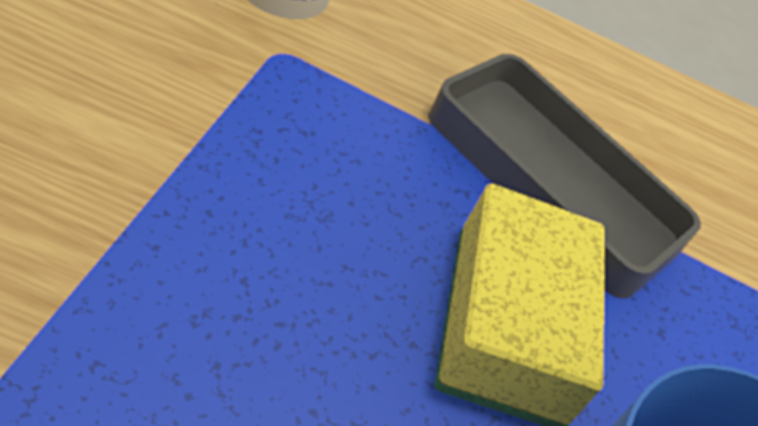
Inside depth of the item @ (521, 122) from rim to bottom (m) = 0.020
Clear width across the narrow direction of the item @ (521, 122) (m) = 0.068
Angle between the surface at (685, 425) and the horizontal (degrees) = 87
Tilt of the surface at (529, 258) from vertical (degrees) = 90
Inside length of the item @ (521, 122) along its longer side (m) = 0.151
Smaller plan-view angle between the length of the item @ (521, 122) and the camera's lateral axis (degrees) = 46
